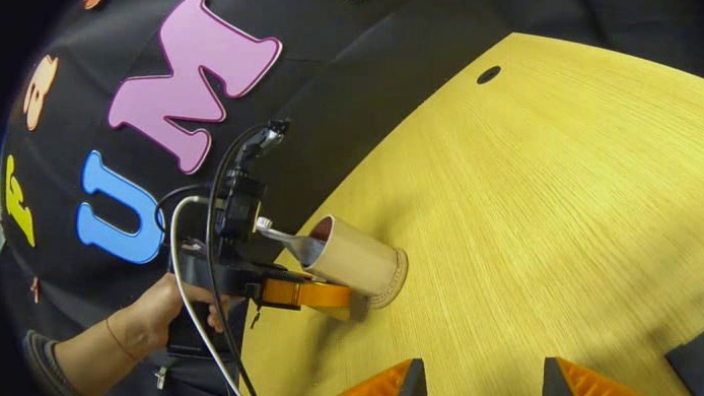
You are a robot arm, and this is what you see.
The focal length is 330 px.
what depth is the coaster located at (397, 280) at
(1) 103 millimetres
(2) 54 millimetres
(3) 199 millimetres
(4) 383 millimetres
4

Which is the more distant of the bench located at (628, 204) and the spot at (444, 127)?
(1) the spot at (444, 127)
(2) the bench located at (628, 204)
1

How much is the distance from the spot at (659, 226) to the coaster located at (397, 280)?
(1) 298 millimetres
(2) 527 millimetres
1

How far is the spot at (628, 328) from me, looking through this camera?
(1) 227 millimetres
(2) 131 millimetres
2

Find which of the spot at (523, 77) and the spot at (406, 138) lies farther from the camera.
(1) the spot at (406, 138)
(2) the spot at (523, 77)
1

